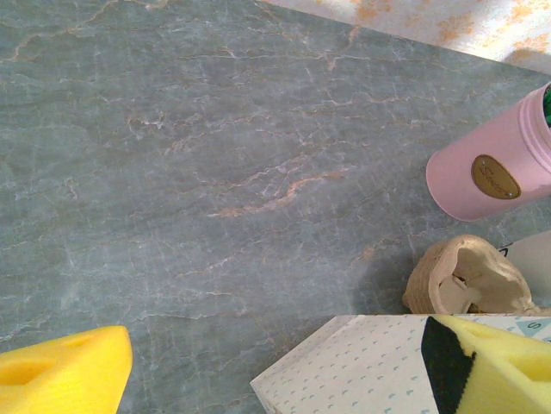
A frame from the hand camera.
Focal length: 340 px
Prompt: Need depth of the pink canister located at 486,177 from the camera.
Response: approx. 14.4 in

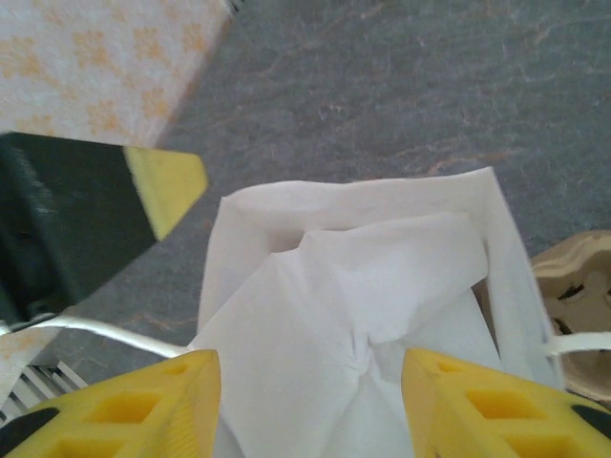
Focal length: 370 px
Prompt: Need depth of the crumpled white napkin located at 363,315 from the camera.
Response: approx. 8.4 in

